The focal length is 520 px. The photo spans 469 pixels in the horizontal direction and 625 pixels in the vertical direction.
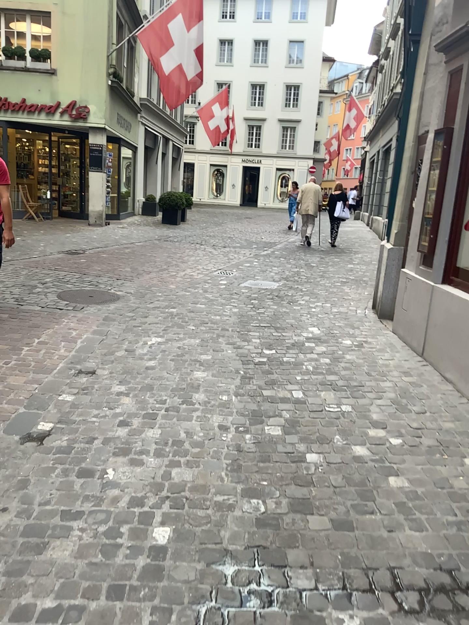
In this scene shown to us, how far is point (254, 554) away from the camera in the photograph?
199cm

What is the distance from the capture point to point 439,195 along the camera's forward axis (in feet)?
14.0

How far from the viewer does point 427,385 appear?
12.5ft

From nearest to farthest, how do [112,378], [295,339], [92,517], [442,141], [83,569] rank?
[83,569] < [92,517] < [112,378] < [442,141] < [295,339]

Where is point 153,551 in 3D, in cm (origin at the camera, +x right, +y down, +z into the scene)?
(-30, 94, 198)

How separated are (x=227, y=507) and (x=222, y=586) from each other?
1.53 feet

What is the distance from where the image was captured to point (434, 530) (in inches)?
86.2

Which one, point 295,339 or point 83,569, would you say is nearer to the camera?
point 83,569

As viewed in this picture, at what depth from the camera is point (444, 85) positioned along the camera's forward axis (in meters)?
4.30

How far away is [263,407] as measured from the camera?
10.9ft

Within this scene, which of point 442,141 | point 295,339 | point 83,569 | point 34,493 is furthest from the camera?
point 295,339

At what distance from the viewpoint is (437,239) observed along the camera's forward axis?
4.28 meters

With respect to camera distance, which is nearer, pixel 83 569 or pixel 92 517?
pixel 83 569

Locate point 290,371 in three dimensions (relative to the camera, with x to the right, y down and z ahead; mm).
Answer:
(438, 502, 3984)

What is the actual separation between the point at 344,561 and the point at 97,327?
3.37 meters

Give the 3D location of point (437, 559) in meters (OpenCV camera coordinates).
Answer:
(0.79, 0.98, 2.01)

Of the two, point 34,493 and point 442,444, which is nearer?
point 34,493

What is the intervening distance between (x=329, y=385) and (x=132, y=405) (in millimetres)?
1401

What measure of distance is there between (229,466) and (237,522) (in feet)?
1.48

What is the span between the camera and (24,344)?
4.17m

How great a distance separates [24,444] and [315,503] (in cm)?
154

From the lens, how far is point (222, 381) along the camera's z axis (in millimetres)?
3740

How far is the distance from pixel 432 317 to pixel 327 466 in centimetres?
211
